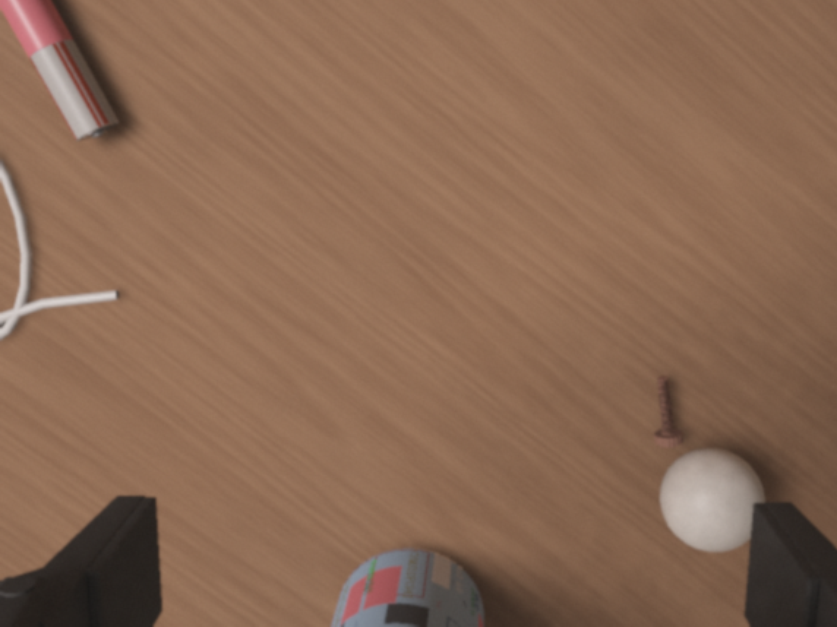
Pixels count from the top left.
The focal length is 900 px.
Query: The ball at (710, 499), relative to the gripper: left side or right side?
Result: right
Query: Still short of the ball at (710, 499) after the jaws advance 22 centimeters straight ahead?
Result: no
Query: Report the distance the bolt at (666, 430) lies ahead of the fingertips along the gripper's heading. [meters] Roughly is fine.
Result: 0.14
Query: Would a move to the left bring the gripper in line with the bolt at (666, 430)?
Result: no
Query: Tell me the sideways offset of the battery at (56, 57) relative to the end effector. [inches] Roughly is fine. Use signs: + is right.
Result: -5
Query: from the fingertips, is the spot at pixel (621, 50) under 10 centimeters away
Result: no
